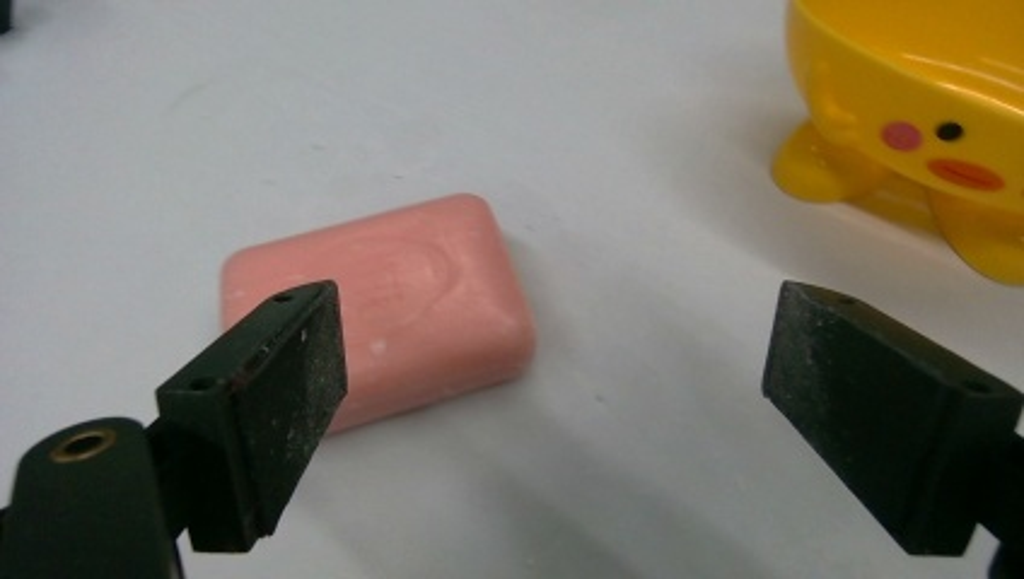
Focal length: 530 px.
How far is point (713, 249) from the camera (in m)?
0.17
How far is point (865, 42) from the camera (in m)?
0.17
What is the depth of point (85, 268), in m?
0.18
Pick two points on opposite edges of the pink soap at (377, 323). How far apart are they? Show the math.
Actual size ≈ 5.5 cm
Endpoints: (349, 222), (403, 412)
Apparent size = √((403 - 349)² + (412 - 222)²) = 198 px
